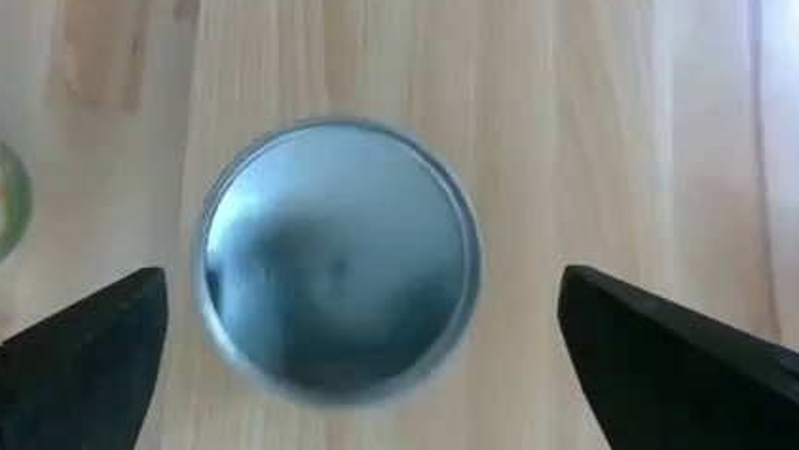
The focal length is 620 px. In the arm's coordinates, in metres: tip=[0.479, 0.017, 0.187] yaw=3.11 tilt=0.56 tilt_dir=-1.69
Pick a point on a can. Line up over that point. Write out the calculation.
Can: at (340, 259)
Spot straight below the gripper: (356, 306)
Offset right in the picture ~ -0.004 m
Offset up in the picture ~ 0.011 m
Picture right, in the arm's axes = (cos(yaw), sin(yaw)) = (cos(3.11), sin(3.11)) = (-1.000, 0.032)
Picture up, in the arm's axes = (-sin(yaw), cos(yaw)) = (-0.032, -1.000)
Move = offset right * picture right + offset up * picture up = -0.004 * (-1.000, 0.032) + 0.011 * (-0.032, -1.000) = (0.004, -0.011) m
Goal = tip + move = (0.479, 0.017) + (0.004, -0.011) = (0.483, 0.006) m
Length of the move = sqrt(0.004**2 + (-0.011)**2) = 0.012 m
Lined up already (within 0.02 m)? 0.012 < 0.02, so yes
